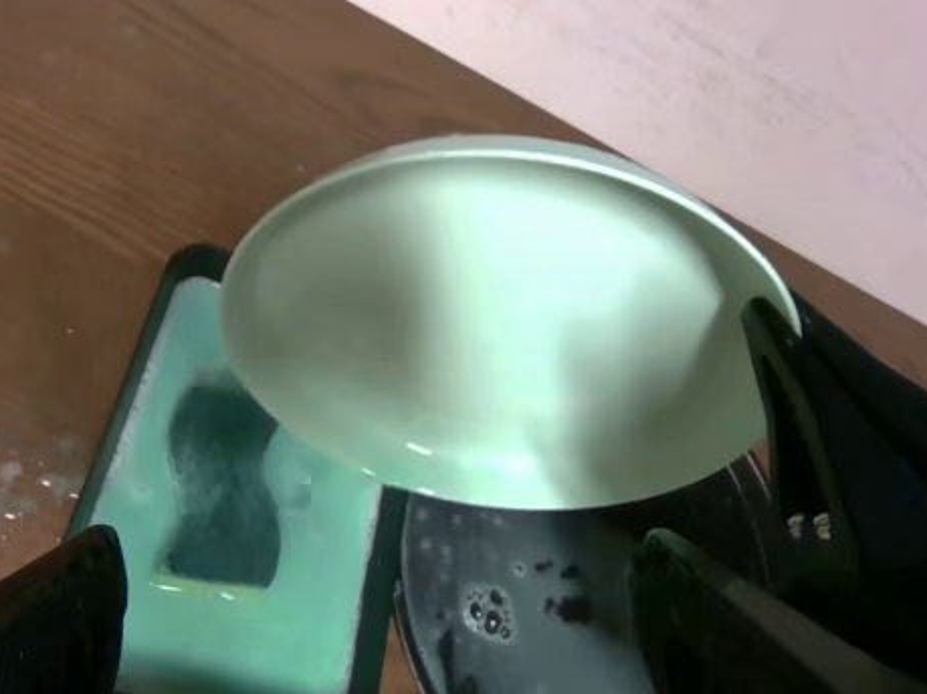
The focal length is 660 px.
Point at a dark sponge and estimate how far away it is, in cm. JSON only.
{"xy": [225, 481], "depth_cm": 41.2}
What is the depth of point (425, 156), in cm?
17.3
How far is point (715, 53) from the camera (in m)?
0.56
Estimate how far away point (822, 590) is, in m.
0.15
